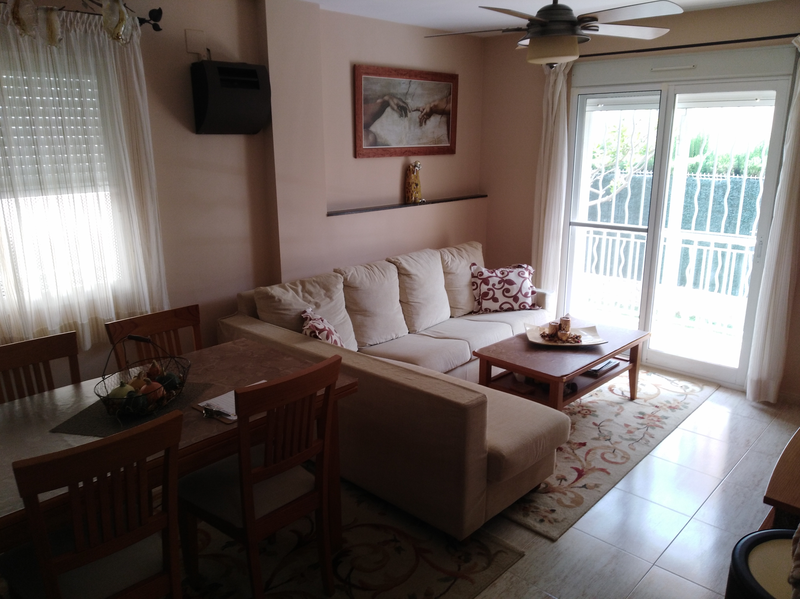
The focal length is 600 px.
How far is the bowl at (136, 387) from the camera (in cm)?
219.5
